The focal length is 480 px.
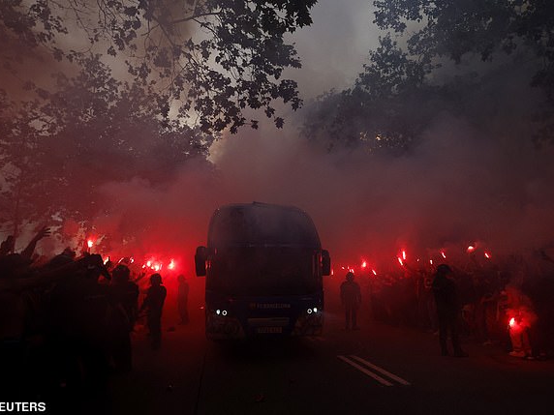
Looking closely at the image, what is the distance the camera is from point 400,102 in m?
20.2

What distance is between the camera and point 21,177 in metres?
21.8

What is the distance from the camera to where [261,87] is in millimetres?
9752

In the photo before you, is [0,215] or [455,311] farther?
[0,215]

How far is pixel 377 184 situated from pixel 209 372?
560 inches

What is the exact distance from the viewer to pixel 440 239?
1831cm

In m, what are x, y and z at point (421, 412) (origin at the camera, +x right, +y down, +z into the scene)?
(1.53, 2.17, 5.05)

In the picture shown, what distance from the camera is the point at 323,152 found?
23.5m

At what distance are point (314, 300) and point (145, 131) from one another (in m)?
18.8

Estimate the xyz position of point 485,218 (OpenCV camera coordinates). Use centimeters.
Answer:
(759, 39, 1739)

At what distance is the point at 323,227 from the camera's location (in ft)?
73.4

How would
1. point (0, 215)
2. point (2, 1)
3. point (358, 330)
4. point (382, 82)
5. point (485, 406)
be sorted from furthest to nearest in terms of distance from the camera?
point (0, 215) > point (382, 82) > point (358, 330) > point (2, 1) > point (485, 406)

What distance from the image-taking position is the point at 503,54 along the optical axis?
1988 cm

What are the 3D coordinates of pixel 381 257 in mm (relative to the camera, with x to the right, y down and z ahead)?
(4417, 2135, 20302)

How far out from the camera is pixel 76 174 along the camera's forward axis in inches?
942

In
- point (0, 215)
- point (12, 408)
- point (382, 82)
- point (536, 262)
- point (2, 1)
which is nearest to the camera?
point (12, 408)

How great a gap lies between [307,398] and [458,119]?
53.0 feet

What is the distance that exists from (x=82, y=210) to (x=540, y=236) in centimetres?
2111

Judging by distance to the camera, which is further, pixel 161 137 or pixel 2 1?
pixel 161 137

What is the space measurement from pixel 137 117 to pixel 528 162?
17.9 meters

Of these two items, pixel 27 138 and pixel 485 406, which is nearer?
pixel 485 406

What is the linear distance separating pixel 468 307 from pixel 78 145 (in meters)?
19.0

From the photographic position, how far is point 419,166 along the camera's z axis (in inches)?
745
